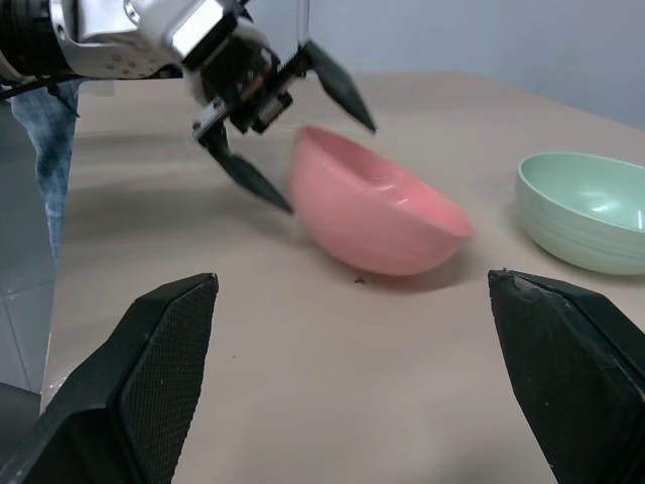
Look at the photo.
When the spot at 80,219 and the spot at 558,323 are compared by distance to the camera, the closer is the spot at 558,323.
The spot at 57,173 is at a depth of 0.88 meters.
The spot at 114,238 sits 0.28 meters from the camera.
Relative to the camera, the spot at 625,232 sits at a depth of 0.24 meters.
The spot at 235,81 is more remote from the camera than the spot at 597,402 by 0.18 meters.
